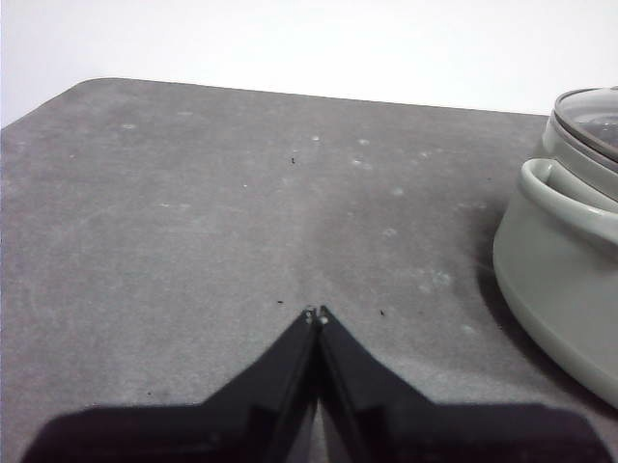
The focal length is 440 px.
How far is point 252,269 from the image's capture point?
34.0 cm

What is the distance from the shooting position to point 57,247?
13.33 inches

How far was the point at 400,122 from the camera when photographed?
67.7 centimetres

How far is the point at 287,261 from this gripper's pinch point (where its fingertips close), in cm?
22.1

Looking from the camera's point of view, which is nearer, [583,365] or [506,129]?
[583,365]

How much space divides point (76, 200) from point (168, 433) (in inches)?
15.78

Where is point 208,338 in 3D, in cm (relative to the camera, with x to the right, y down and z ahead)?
(-6.8, 6.7, 27.8)

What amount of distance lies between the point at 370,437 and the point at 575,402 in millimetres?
256

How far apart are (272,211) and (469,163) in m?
0.287

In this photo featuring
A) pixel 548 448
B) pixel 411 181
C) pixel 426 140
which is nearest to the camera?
pixel 548 448

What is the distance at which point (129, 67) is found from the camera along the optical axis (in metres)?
0.709

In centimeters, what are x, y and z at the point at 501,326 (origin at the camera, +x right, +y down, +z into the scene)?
(13.1, 6.7, 31.2)

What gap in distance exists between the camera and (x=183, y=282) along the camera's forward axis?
12.60 inches

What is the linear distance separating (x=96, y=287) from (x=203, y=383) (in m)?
0.115

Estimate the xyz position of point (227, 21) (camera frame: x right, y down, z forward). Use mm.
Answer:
(-137, -326, 681)

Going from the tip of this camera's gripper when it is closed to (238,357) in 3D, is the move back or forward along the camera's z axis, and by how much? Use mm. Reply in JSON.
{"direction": "forward", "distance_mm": 135}

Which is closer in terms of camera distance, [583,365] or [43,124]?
[583,365]

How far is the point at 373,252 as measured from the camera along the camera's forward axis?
0.376 metres

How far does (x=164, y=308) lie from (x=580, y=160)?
0.268 metres

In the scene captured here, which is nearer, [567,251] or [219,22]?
[567,251]

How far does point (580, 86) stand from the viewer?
763 mm

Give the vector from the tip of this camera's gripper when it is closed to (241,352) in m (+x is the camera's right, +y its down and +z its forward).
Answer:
(-0.046, 0.048, 0.138)

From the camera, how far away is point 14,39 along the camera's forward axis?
67.1cm

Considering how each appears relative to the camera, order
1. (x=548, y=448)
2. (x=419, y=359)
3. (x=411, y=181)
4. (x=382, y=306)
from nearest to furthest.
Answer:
(x=548, y=448) < (x=419, y=359) < (x=382, y=306) < (x=411, y=181)

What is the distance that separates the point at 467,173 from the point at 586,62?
398mm

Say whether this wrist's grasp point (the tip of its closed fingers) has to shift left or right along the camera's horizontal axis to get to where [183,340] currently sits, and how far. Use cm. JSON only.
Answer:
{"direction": "left", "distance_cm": 8.3}

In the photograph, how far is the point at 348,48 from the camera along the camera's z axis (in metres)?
0.714
